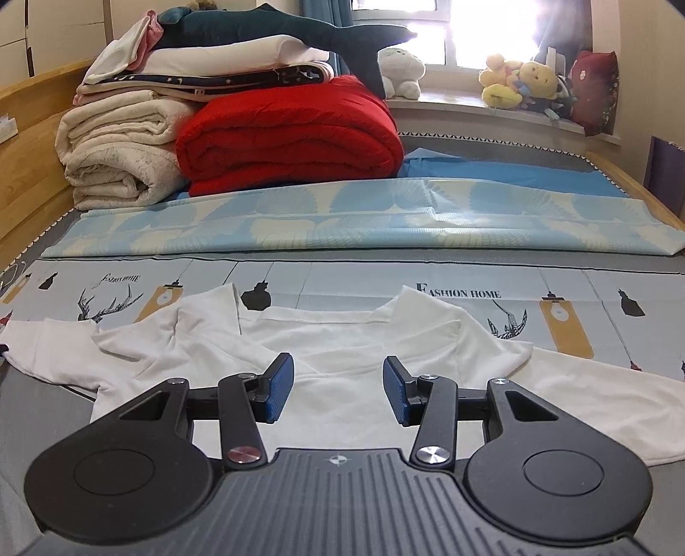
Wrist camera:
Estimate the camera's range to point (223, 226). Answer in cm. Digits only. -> 63
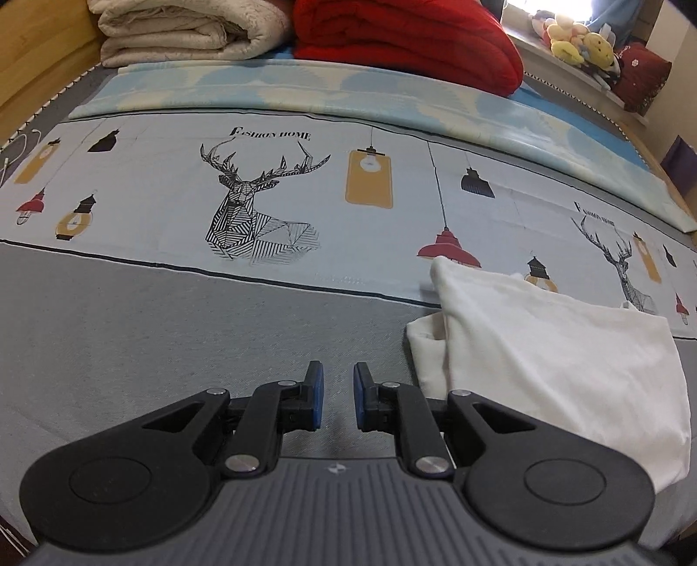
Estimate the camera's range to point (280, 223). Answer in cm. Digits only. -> 35
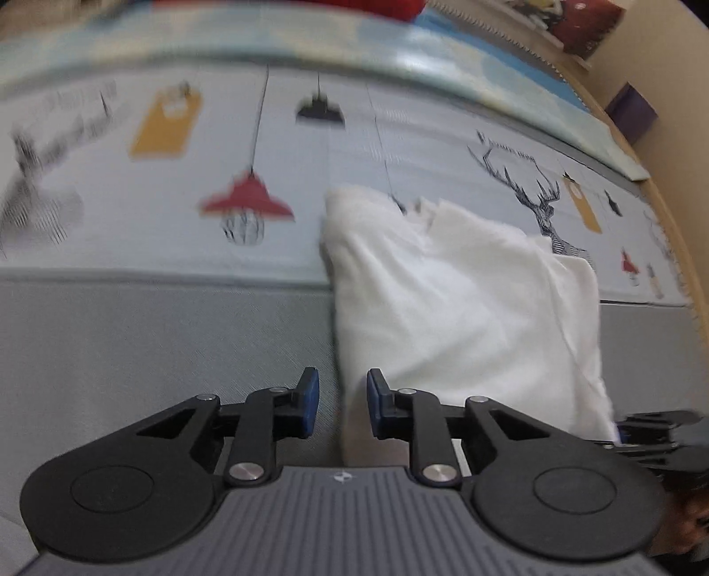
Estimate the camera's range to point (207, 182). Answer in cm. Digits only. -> 25
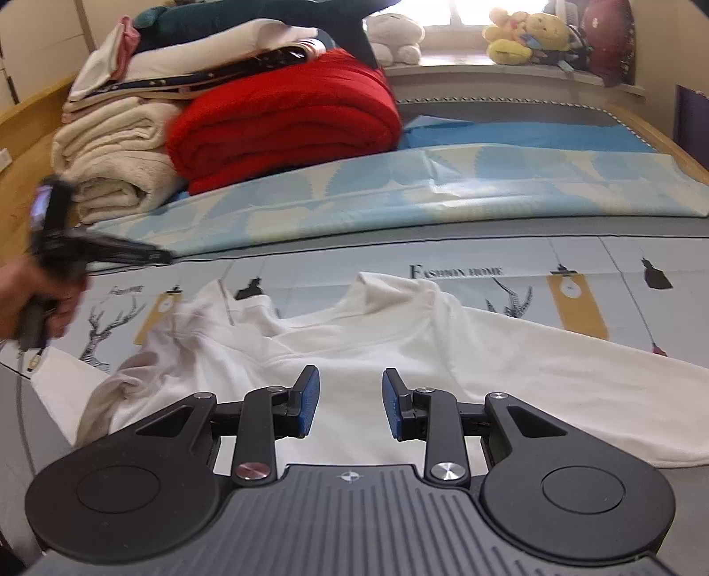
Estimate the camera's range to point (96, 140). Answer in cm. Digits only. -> 72
